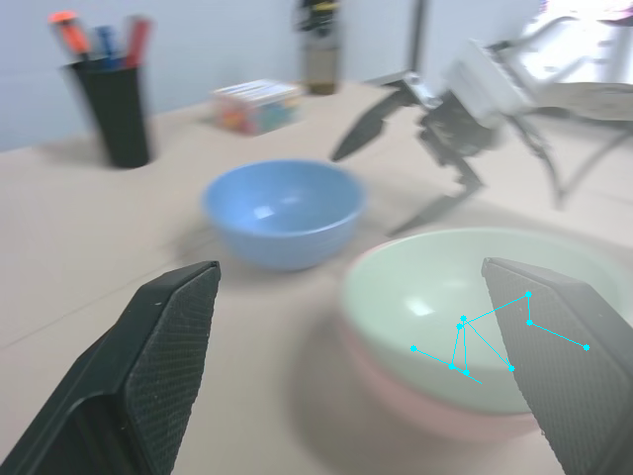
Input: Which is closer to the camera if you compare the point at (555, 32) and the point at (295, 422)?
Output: The point at (295, 422).
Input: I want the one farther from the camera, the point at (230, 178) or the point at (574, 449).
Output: The point at (230, 178).
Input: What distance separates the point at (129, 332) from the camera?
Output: Around 6.5cm.
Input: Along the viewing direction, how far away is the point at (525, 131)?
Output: Around 28.7cm.
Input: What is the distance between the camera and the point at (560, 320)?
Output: Around 7.1cm.
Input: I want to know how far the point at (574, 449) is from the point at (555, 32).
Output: Around 30.4cm.
